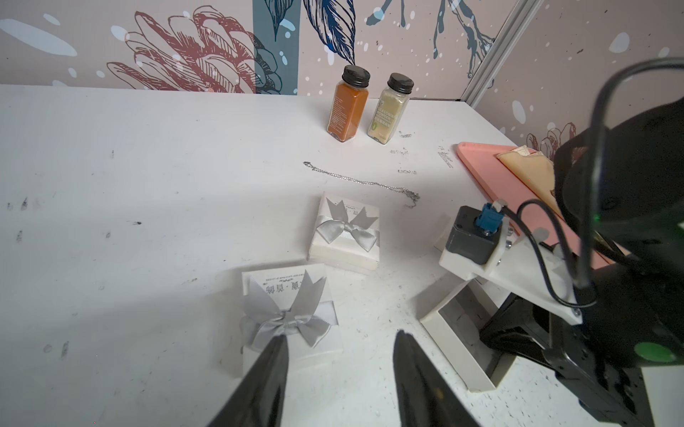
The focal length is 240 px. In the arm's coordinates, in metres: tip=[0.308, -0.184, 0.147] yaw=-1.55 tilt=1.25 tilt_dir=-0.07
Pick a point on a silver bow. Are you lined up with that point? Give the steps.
Silver bow: pixel (336, 226)
Going straight down, the gripper lands at: (296, 400)
Gap right in the picture ≈ 0.019 m
Gap up in the picture ≈ 0.136 m
Picture right, in the arm's axes = (cos(yaw), sin(yaw)) = (cos(-1.55), sin(-1.55)) = (0.021, -1.000)
Picture up, in the arm's axes = (-sin(yaw), cos(yaw)) = (1.000, 0.021)
Move = gap right * picture right + gap up * picture up = 0.019 * (0.021, -1.000) + 0.136 * (1.000, 0.021) = (0.136, -0.016) m
Goal = tip + move = (0.308, -0.184) + (0.136, -0.016) = (0.444, -0.200) m
Distance to move = sqrt(0.136^2 + (-0.016)^2) = 0.137 m
Lined up (within 0.02 m)? 0.137 >= 0.02, so no
